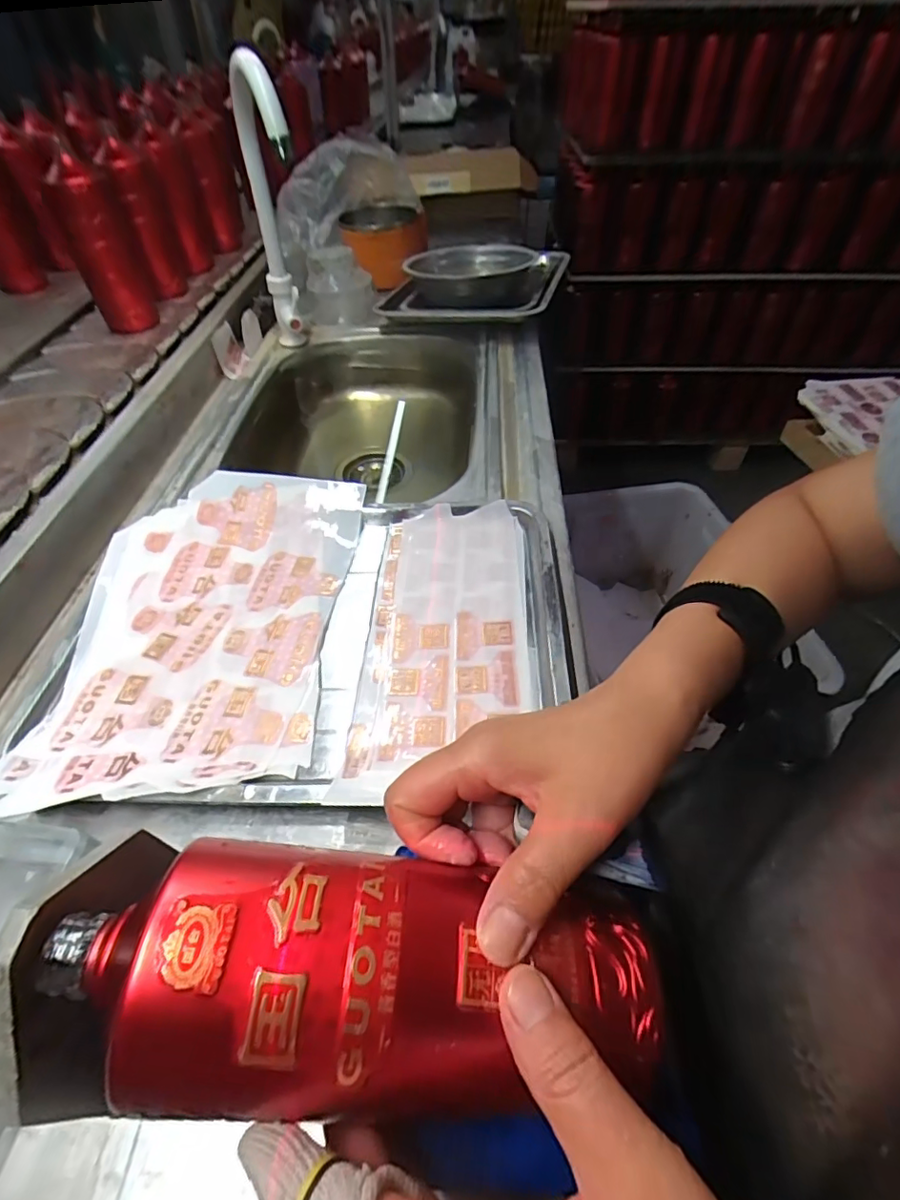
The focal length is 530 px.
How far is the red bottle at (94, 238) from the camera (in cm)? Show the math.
Edge pixels: (57, 140), (144, 331)
Physical size ~ 29.6 cm
Size in the image = sqrt((144 - 57)**2 + (331 - 140)**2) = 210 px
Depth = focal length * physical size / size in the image = 530 * 29.6 / 210 = 74.7 cm
